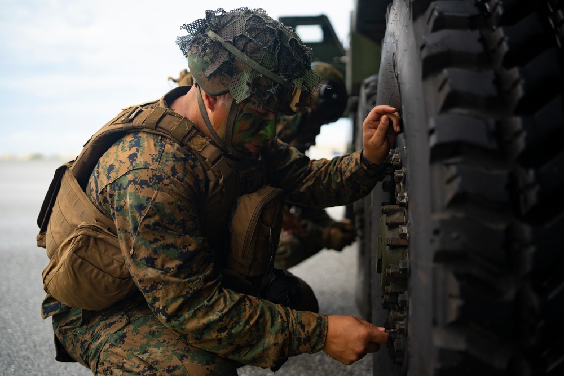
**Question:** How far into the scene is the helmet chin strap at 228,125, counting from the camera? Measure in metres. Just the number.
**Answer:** 1.66

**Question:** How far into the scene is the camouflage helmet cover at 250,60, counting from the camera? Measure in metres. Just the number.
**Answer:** 1.59

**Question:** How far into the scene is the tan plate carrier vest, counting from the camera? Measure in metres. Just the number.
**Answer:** 1.61

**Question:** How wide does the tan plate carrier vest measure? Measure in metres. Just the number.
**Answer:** 0.50

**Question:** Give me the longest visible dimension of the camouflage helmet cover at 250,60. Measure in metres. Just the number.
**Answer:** 0.28

